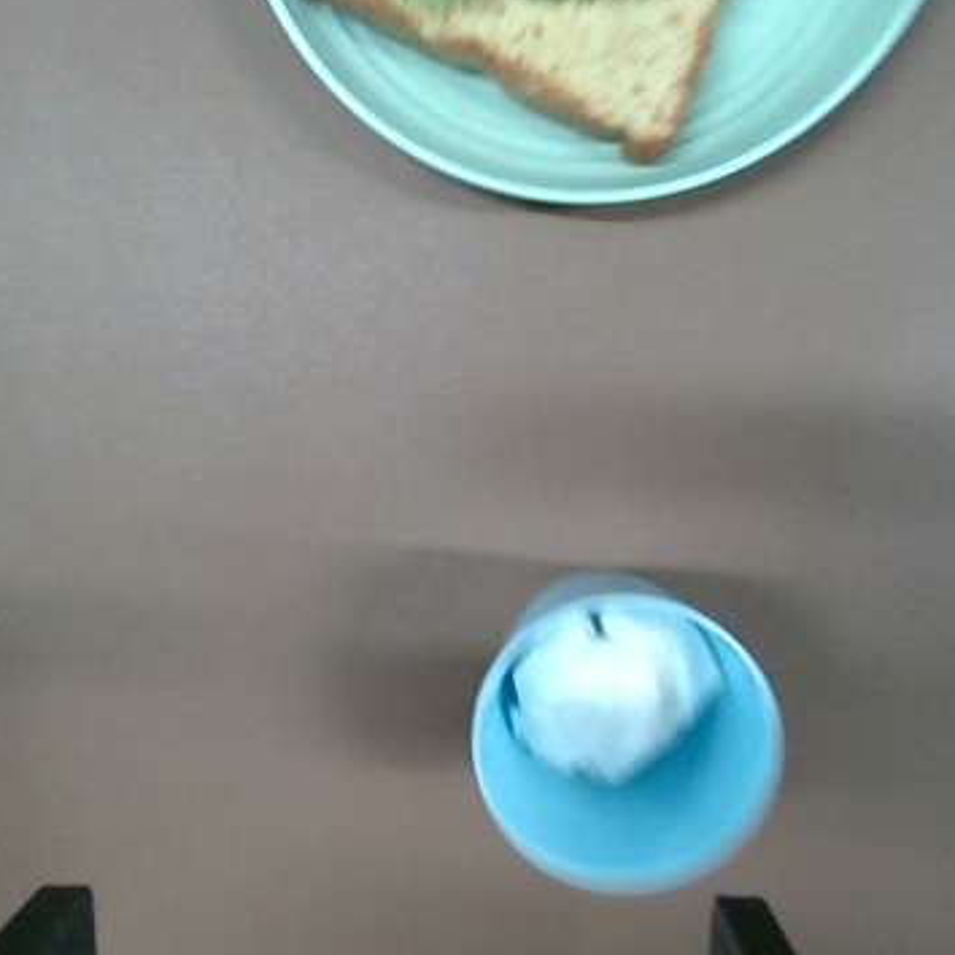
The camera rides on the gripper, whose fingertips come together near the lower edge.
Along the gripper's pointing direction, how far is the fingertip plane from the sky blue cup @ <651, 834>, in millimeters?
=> about 122 millimeters
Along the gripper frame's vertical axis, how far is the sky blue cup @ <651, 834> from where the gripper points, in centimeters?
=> 2.5 centimeters down
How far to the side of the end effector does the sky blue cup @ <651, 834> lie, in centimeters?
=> 6.0 centimeters right
